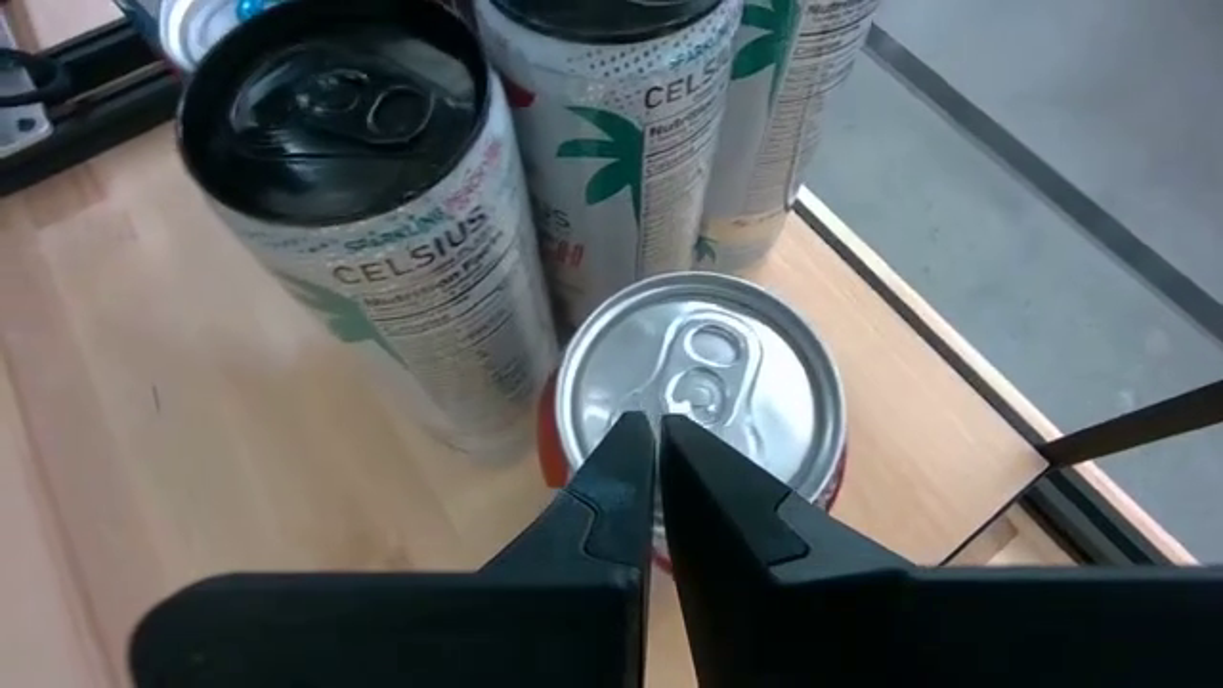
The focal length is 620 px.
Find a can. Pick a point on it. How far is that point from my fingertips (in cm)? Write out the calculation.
Where the fingertips would meet: pixel (668, 443), depth: about 10.9 cm
Can: pixel (346, 125), depth: about 10.6 cm
Forward = object depth - fingertip depth = 10.6 - 10.9 = -0.3 cm
Right of the fingertips: about -5.5 cm
Down from the fingertips: about -5.5 cm
Total distance = sqrt(forward^2 + right^2 + down^2) = sqrt((-0.3)^2 + (-5.5)^2 + (-5.5)^2) = 7.8 cm
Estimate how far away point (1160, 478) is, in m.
1.09
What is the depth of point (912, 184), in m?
1.36
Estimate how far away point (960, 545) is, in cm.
22.1
